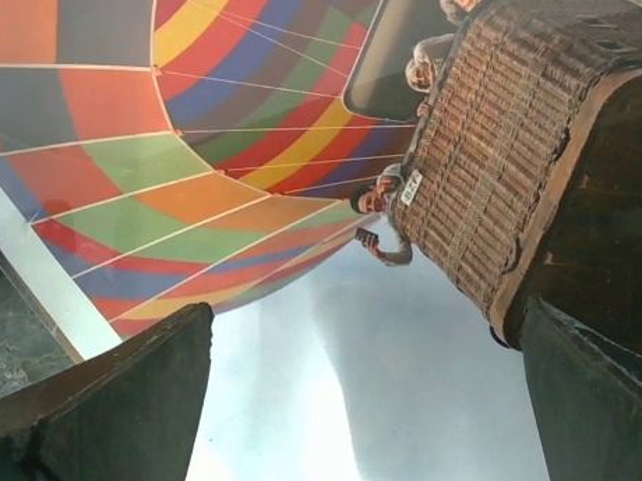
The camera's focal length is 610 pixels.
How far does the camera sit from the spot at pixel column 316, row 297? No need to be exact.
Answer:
18 cm
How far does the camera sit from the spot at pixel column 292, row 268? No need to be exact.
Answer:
18 cm
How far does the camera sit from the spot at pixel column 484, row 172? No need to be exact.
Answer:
16 cm
